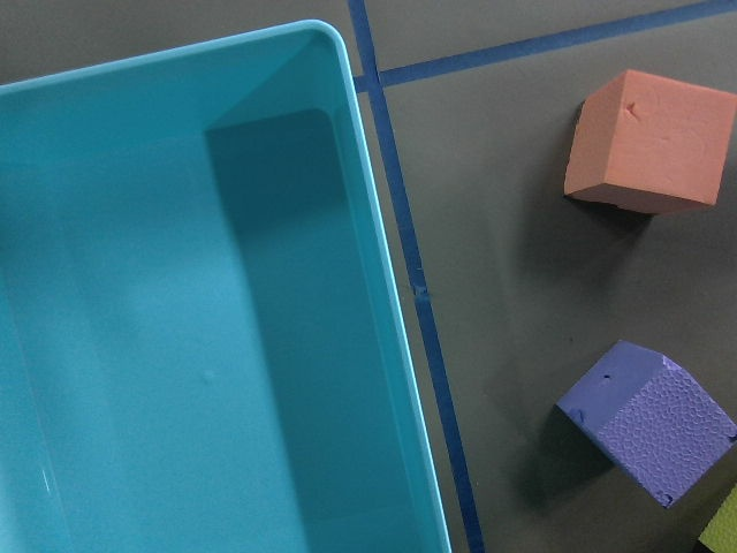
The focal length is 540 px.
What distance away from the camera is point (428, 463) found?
0.24 metres

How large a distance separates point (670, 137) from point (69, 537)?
427 mm

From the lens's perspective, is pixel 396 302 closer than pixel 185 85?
Yes

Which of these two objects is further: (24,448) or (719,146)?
(24,448)

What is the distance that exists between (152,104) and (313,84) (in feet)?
0.28

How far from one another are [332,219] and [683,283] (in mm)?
229

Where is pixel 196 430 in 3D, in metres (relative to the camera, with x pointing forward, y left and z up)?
(0.337, 0.109, -0.095)

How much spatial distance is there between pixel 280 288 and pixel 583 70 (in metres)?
0.23

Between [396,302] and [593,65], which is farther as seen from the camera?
[593,65]

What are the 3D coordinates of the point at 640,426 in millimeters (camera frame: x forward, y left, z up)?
(290, -147, -80)

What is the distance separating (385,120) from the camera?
33.3cm

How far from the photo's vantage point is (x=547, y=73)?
0.34 meters

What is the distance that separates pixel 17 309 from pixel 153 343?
8.6 centimetres

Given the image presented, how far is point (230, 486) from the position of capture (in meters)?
0.34

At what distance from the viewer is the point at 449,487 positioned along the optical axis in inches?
13.64

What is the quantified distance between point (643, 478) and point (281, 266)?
0.24 meters

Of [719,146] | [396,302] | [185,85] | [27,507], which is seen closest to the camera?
[396,302]

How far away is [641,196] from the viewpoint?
29.6cm

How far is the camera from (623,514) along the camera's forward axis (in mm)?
351

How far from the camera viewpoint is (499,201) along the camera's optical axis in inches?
13.29

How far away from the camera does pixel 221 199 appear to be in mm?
330

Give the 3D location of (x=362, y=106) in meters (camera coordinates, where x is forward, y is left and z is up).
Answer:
(0.332, 0.004, 0.107)

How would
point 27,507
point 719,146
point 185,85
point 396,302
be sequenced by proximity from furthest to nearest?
point 27,507
point 719,146
point 185,85
point 396,302
